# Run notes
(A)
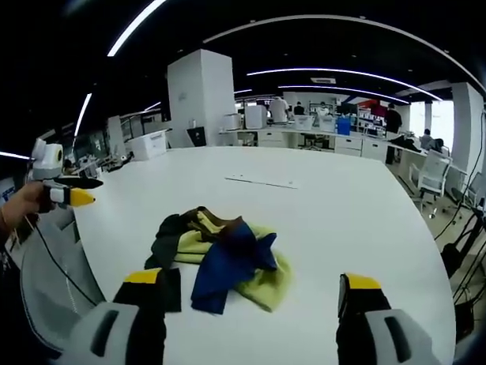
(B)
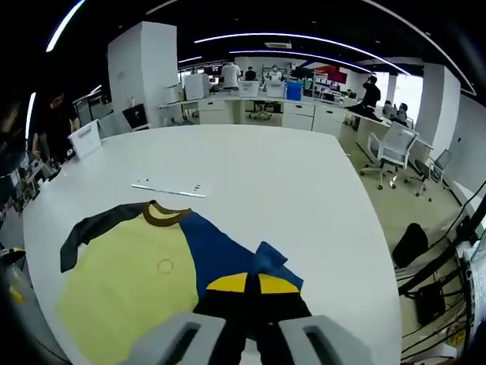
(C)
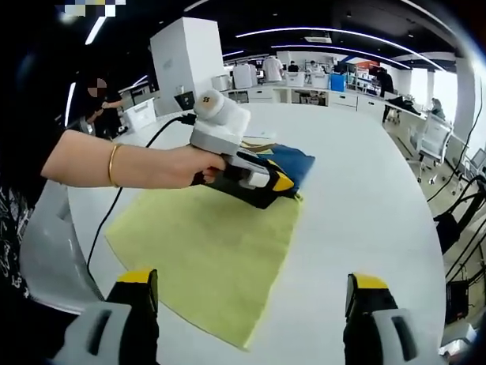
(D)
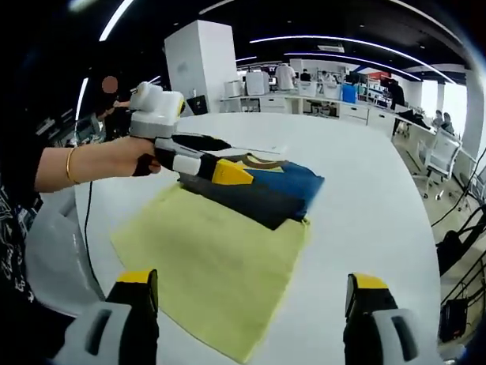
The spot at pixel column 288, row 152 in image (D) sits 50.1 cm from the camera.
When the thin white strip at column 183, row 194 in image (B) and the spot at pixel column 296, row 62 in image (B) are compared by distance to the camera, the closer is the thin white strip at column 183, row 194 in image (B).
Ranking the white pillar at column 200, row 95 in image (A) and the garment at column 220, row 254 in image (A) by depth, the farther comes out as the white pillar.
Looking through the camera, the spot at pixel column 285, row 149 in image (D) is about 52.0 cm away.
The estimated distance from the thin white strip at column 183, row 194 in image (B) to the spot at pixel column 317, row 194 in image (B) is 35.1 cm.
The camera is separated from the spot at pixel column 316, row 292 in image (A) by 19.2 cm.
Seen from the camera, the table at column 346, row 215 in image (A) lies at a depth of 36.0 cm.
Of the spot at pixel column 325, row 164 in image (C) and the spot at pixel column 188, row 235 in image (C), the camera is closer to the spot at pixel column 188, row 235 in image (C).
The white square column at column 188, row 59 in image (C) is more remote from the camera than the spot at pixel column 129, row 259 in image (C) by 190.6 cm.
